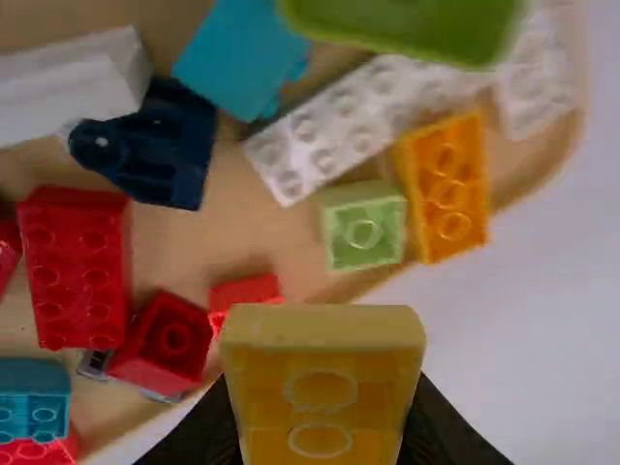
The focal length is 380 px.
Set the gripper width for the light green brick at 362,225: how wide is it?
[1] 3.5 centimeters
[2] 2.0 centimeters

[1]

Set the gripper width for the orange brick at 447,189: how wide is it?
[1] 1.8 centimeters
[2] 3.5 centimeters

[2]

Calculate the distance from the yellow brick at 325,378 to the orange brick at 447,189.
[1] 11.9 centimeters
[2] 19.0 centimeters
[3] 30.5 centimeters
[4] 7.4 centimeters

[1]

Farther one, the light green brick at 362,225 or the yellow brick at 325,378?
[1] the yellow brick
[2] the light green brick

[2]

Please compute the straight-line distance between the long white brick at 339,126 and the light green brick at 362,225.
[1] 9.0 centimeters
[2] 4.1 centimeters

[2]

